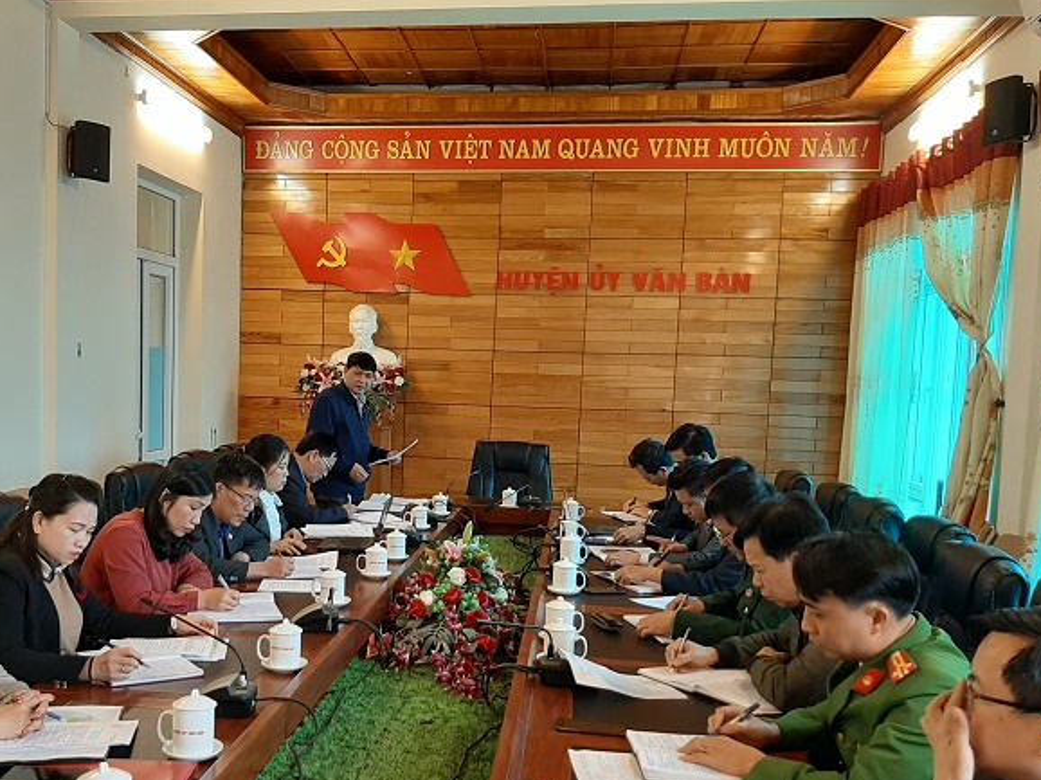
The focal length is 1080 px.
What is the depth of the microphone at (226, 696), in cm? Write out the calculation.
Edge pixels: (162, 607), (233, 719)
True size parallel to the image plane: about 30.9 cm
Size in pixels = sqrt((233 - 162)^2 + (719 - 607)^2) = 133 px
Distance = focal length * true size / size in pixels = 1080 * 30.9 / 133 = 250.9 cm
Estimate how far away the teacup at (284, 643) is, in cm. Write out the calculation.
Edge pixels: (284, 620), (284, 674)
True size parallel to the image plane: about 15.0 cm
Size in pixels = 674 - 620 = 54 px
Distance = focal length * true size / size in pixels = 1080 * 15.0 / 54 = 300.0 cm
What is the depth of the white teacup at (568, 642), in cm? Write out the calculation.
Edge pixels: (544, 639), (586, 640)
True size parallel to the image plane: about 11.0 cm
Size in pixels = sqrt((586 - 544)^2 + (640 - 639)^2) = 42 px
Distance = focal length * true size / size in pixels = 1080 * 11.0 / 42 = 282.9 cm
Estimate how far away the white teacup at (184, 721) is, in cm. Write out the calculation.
Edge pixels: (196, 689), (196, 762)
True size parallel to the image plane: about 14.2 cm
Size in pixels = 762 - 689 = 73 px
Distance = focal length * true size / size in pixels = 1080 * 14.2 / 73 = 210.1 cm
